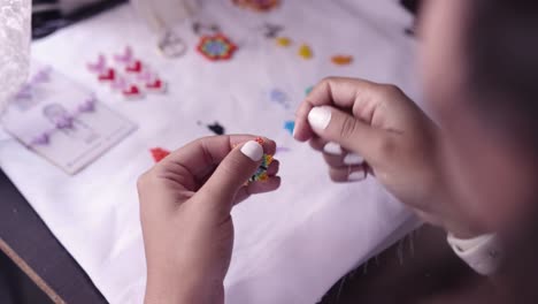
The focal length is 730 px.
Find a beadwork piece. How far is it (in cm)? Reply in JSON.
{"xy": [216, 47], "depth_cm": 64.2}
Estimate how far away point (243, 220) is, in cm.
52.8
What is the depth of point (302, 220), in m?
0.531
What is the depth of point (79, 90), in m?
0.599
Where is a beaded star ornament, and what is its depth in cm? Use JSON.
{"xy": [262, 167], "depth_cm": 49.1}
